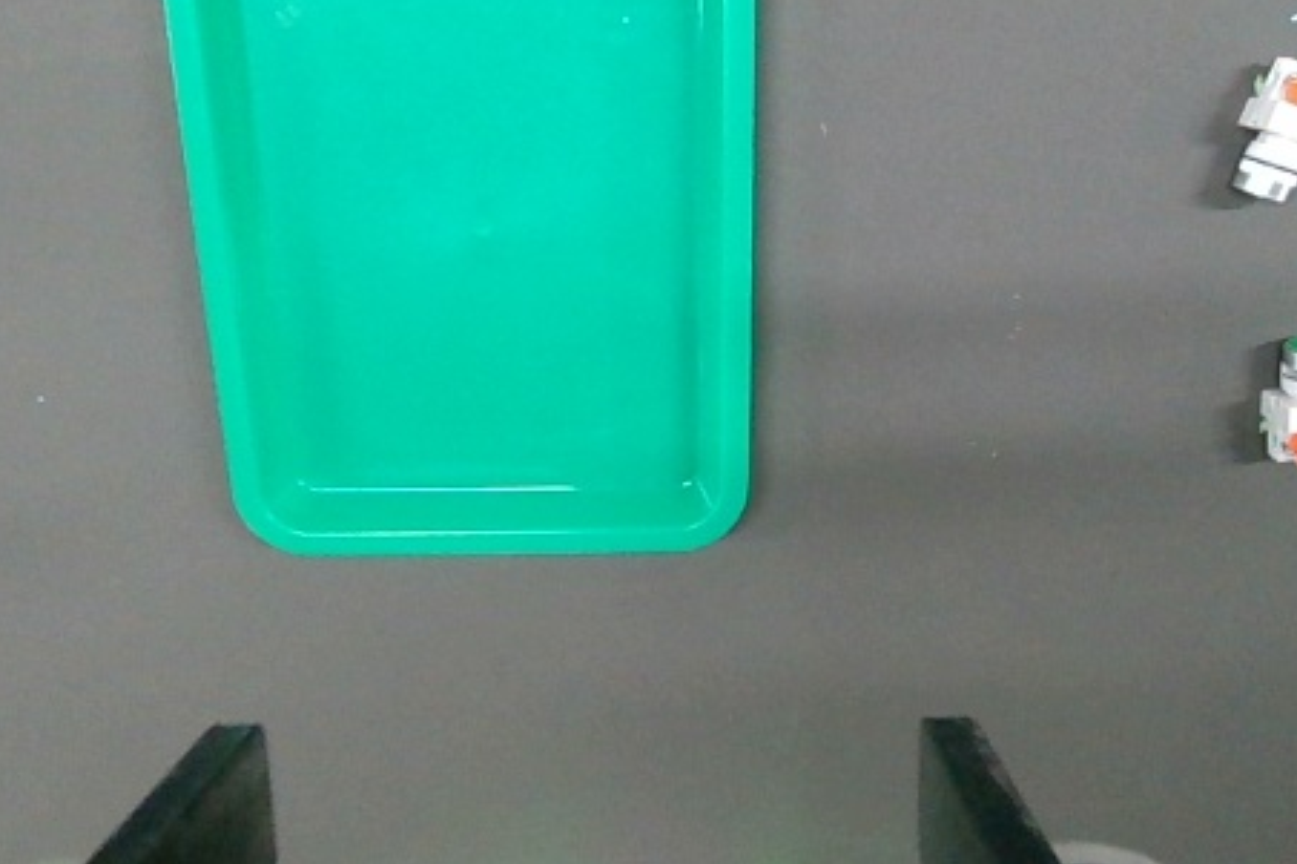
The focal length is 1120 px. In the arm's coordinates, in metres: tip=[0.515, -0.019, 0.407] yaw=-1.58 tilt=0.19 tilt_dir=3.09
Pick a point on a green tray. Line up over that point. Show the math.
Green tray: at (466, 76)
Where the gripper would land: (652, 274)
Gap right in the image ≈ -0.087 m
Gap up in the image ≈ 0.100 m
Image right, in the arm's axes = (cos(yaw), sin(yaw)) = (cos(-1.58), sin(-1.58)) = (-0.009, -1.000)
Image up, in the arm's axes = (-sin(yaw), cos(yaw)) = (1.000, -0.009)
Move = gap right · image right + gap up · image up = -0.087 · (-0.009, -1.000) + 0.100 · (1.000, -0.009) = (0.101, 0.086) m
New position = tip + move = (0.515, -0.019) + (0.101, 0.086) = (0.616, 0.067) m
Distance to move = √(0.101² + 0.086²) = 0.133 m
Lined up before the move (within 0.02 m)? 0.133 ≥ 0.02, so no
